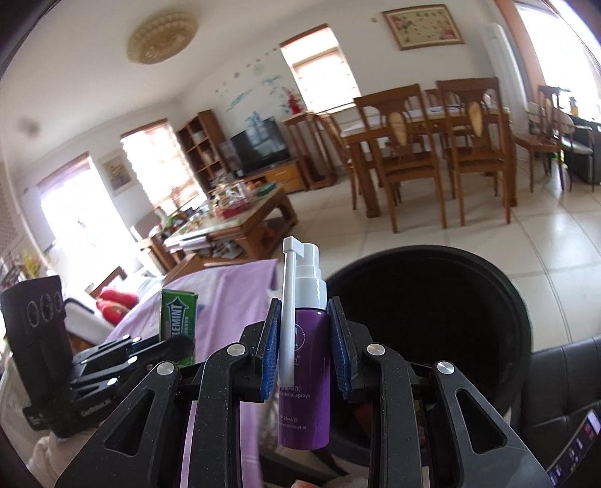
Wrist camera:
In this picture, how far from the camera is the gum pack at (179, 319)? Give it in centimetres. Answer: About 17.5 cm
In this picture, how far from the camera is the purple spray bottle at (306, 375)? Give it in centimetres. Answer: About 10.6 cm
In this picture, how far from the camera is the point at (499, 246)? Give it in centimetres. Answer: About 105.3 cm
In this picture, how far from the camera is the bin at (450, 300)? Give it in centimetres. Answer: About 26.8 cm
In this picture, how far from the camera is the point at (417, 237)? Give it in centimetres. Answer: About 147.3 cm
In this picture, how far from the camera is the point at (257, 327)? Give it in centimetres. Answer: About 10.4 cm
